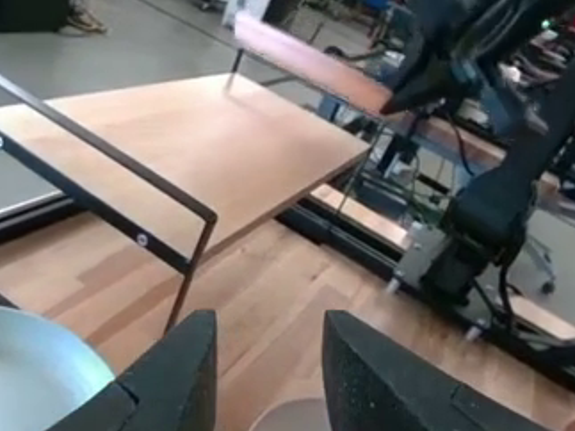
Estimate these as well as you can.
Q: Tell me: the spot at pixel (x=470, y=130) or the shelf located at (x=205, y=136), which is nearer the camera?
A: the shelf located at (x=205, y=136)
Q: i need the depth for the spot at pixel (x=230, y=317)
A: approximately 55.4 cm
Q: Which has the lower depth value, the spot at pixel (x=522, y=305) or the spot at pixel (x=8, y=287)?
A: the spot at pixel (x=8, y=287)
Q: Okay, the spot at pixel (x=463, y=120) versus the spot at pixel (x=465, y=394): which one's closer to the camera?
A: the spot at pixel (x=465, y=394)
